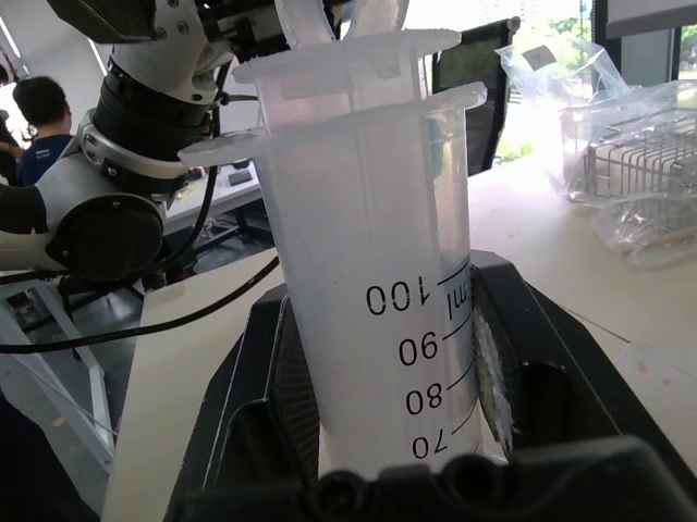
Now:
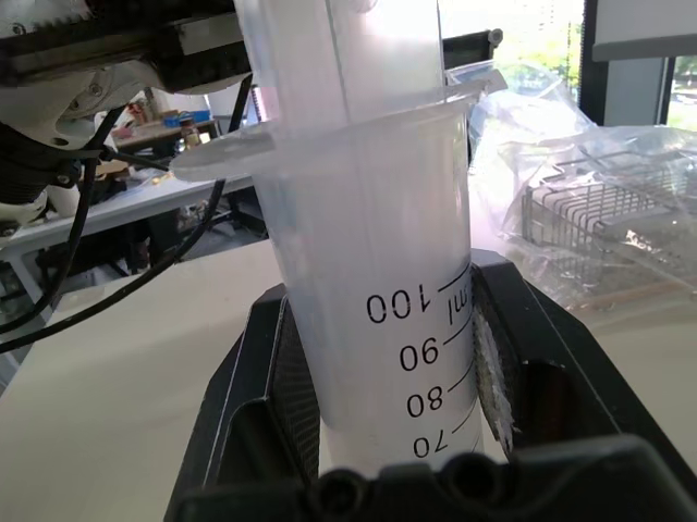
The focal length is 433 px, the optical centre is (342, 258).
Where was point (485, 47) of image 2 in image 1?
[504, 34]
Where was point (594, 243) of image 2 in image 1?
[673, 181]
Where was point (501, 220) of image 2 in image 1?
[562, 179]
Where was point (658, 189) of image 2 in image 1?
out of view
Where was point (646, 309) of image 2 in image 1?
out of view
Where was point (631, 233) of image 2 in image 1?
out of view
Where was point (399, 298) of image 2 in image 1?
moved
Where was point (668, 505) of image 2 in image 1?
on the gripper
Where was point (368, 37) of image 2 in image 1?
out of view
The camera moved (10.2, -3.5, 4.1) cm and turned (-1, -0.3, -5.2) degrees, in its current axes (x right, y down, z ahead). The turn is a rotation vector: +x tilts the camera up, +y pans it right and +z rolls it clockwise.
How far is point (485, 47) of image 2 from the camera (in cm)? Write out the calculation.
Same point in image 1: (504, 34)
Lens distortion: small
With the camera's turn undone = (504, 34) rotated by (1, 0.3, 5.2) degrees = (528, 40)
Shift in x = 528 - 485 = 43 px
Pixels from centre = 528 - 342 = 186 px
Depth = (focal length * move right - pixels from centre * move ahead) / shift = (433 * 10.2 - 186 * 4.1) / 43 = (4416.6 - 762.6) / 43 = 3654 / 43 = 85.0 cm
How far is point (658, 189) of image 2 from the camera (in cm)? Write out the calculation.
Same point in image 1: out of view, so can't triangulate
Depth: about 36.5 cm
